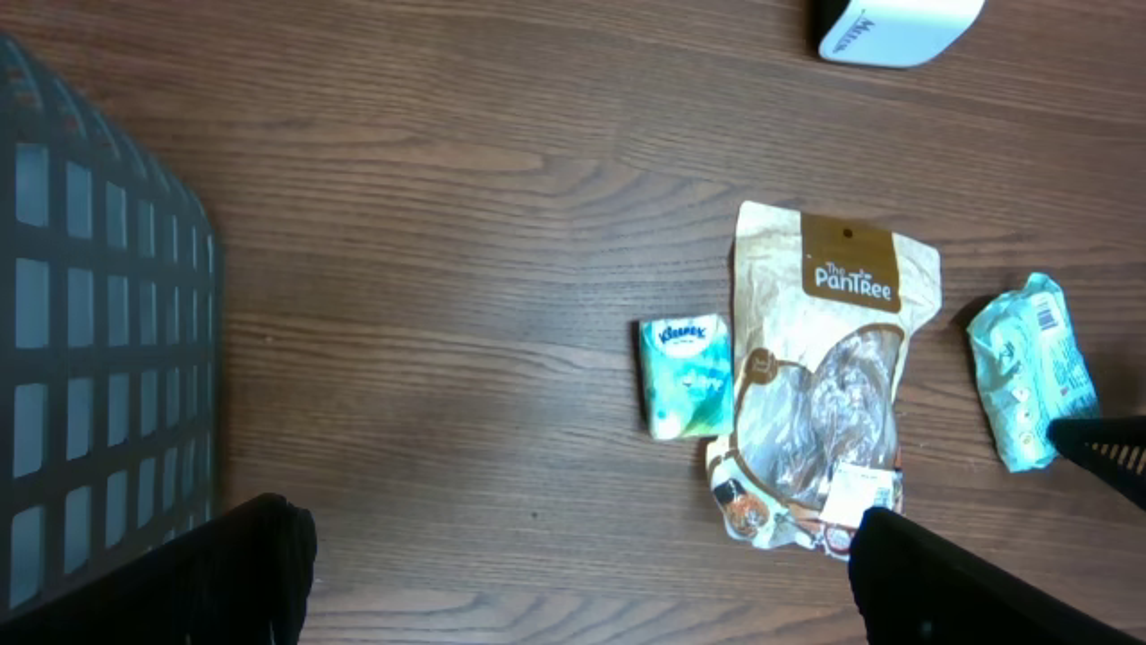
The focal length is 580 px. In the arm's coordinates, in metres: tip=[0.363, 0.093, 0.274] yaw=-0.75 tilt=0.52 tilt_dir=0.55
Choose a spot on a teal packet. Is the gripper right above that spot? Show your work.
Teal packet: pixel (1035, 387)
Spot straight below the gripper: (506, 395)
Error right in the image ≈ 0.362 m
Error up in the image ≈ 0.008 m
Image right, in the arm's axes = (cos(yaw), sin(yaw)) = (cos(-0.75), sin(-0.75)) = (0.732, -0.682)
Image up, in the arm's axes = (-sin(yaw), cos(yaw)) = (0.682, 0.732)
Move = error right × image right + error up × image up = 0.362 × (0.732, -0.682) + 0.008 × (0.682, 0.732) = (0.270, -0.241) m
Target = tip + move = (0.363, 0.093) + (0.270, -0.241) = (0.633, -0.148) m
Distance to move = √(0.270² + (-0.241)²) = 0.362 m
Lined up (within 0.02 m)? 0.362 ≥ 0.02, so no
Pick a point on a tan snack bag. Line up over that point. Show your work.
Tan snack bag: pixel (837, 280)
Spot straight below the gripper: (506, 395)
Error right in the image ≈ 0.214 m
Error up in the image ≈ 0.078 m
Image right, in the arm's axes = (cos(yaw), sin(yaw)) = (cos(-0.75), sin(-0.75)) = (0.732, -0.682)
Image up, in the arm's axes = (-sin(yaw), cos(yaw)) = (0.682, 0.732)
Move = error right × image right + error up × image up = 0.214 × (0.732, -0.682) + 0.078 × (0.682, 0.732) = (0.210, -0.089) m
Target = tip + move = (0.363, 0.093) + (0.210, -0.089) = (0.573, 0.004) m
Distance to move = √(0.210² + (-0.089)²) = 0.228 m
Already lined up (within 0.02 m)? 0.228 ≥ 0.02, so no
